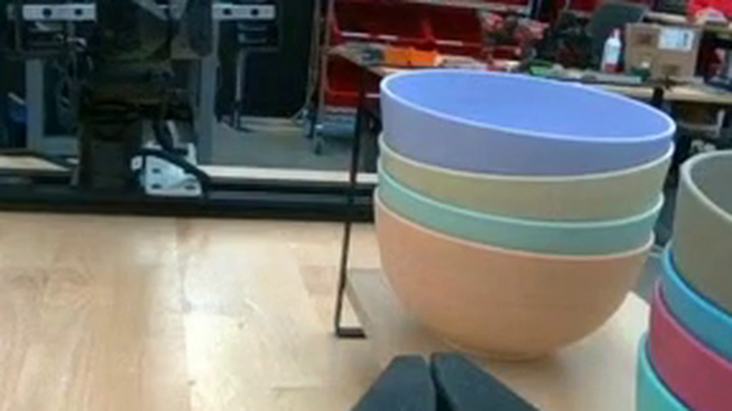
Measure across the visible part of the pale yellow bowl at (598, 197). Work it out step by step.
Real span ≈ 12.4 cm
Edge pixels: (395, 179), (660, 186)
Span in the image = √((660 − 395)² + (186 − 179)²) = 265 px
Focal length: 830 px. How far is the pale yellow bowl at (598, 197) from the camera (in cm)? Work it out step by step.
Depth = focal length × real span / span in the image = 830 × 12.4 / 265 = 38.8 cm
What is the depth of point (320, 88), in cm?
476.5
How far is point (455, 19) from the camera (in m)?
4.618
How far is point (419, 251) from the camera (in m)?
0.403
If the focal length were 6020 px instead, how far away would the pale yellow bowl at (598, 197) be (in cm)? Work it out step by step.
Depth = focal length × real span / span in the image = 6020 × 12.4 / 265 = 281.7 cm
